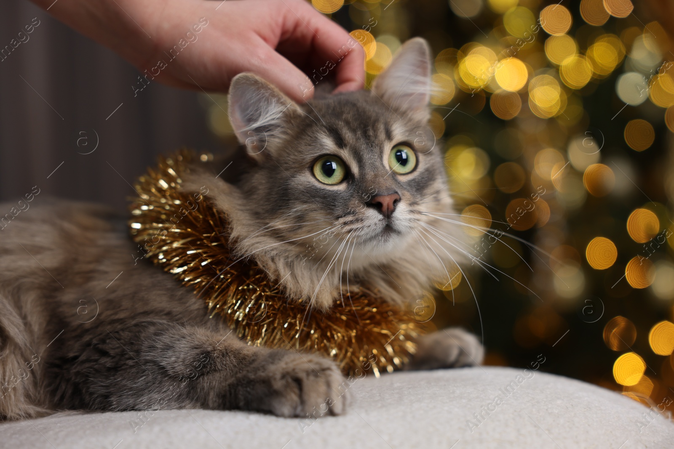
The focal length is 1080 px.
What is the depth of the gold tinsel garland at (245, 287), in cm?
54.2
